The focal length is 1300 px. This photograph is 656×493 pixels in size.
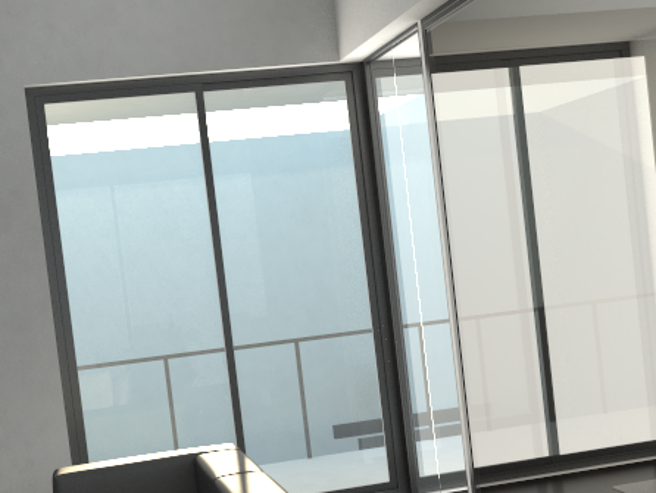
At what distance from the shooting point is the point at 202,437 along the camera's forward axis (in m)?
7.82

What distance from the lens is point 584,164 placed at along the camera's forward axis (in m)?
4.92

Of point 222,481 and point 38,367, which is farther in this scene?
point 38,367

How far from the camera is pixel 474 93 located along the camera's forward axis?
607 cm

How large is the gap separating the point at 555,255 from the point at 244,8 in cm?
324

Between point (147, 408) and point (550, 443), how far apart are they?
2.99 meters

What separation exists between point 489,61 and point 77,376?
3.27 meters

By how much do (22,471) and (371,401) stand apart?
212 centimetres

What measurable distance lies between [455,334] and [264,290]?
1.61 metres

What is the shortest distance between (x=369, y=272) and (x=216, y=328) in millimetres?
1010

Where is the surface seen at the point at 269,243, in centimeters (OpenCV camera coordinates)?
(-35, -2, 796)

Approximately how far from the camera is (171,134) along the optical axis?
7.82m

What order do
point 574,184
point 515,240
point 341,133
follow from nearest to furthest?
point 574,184, point 515,240, point 341,133

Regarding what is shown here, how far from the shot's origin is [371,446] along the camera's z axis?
806 cm

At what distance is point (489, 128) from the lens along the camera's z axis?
5.92 meters

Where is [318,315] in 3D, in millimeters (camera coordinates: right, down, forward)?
(-58, 426, 8004)

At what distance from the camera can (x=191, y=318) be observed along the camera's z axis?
782 centimetres

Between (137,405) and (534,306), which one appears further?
(137,405)

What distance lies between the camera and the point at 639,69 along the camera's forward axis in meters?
4.40

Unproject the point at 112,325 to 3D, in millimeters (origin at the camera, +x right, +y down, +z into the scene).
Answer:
(-1268, 471, 7727)

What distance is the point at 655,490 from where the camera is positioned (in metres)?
4.59

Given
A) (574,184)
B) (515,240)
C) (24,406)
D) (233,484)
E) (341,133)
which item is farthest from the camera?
(341,133)

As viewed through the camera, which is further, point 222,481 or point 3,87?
point 3,87
